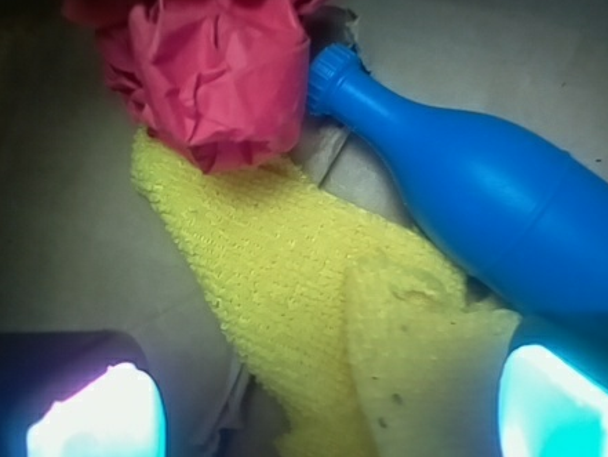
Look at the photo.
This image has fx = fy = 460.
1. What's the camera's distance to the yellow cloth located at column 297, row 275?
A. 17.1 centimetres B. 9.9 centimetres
B.
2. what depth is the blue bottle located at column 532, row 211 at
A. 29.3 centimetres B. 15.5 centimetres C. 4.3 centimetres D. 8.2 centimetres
D.
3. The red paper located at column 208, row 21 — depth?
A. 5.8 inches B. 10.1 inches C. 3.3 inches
C.
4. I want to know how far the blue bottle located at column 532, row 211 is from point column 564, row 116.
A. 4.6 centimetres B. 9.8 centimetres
A.
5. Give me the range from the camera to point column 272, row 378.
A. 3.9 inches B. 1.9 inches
A.
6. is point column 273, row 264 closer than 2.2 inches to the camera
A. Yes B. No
B.
